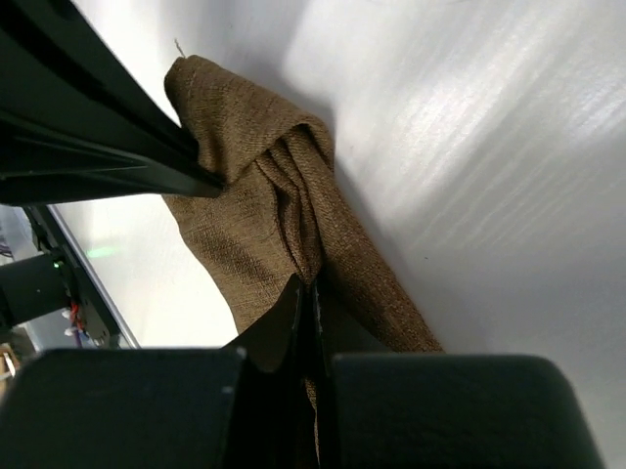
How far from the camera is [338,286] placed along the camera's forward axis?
0.438ft

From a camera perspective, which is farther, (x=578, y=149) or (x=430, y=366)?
(x=578, y=149)

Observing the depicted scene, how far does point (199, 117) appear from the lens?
5.44 inches

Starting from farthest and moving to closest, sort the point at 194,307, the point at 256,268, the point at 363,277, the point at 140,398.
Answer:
the point at 194,307
the point at 256,268
the point at 363,277
the point at 140,398

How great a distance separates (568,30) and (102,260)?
0.37m

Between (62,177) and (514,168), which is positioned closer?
(514,168)

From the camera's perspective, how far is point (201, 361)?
0.03 metres

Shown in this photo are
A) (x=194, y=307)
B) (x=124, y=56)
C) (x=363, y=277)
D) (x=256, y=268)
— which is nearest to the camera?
(x=363, y=277)

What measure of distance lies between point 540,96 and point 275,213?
8.8cm

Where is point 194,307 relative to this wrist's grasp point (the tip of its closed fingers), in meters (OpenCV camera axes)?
(-0.075, 0.029, 0.096)

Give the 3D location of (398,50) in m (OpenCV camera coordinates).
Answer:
(0.024, -0.052, 0.108)

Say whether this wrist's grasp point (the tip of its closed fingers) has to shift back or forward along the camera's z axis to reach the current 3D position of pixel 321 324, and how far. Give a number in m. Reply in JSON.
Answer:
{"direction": "back", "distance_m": 0.059}

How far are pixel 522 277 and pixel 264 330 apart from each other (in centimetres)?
7.1

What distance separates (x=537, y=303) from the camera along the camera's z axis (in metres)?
0.10

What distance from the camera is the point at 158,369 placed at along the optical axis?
32mm

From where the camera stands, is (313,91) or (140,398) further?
(313,91)

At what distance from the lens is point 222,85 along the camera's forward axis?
0.13m

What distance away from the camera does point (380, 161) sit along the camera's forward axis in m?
0.12

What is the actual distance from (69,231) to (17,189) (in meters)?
0.30

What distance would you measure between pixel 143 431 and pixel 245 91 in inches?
4.73

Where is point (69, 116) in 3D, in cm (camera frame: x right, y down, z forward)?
(-6.4, -3.1, 9.9)

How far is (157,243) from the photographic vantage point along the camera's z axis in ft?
0.84

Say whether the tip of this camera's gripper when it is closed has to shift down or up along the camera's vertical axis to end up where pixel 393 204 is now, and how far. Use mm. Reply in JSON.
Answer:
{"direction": "up", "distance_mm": 27}

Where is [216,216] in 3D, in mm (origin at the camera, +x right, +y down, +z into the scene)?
(-42, -8, 163)

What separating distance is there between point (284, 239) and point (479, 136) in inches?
2.86

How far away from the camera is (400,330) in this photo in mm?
123

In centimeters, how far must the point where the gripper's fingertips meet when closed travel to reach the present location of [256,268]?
2.3
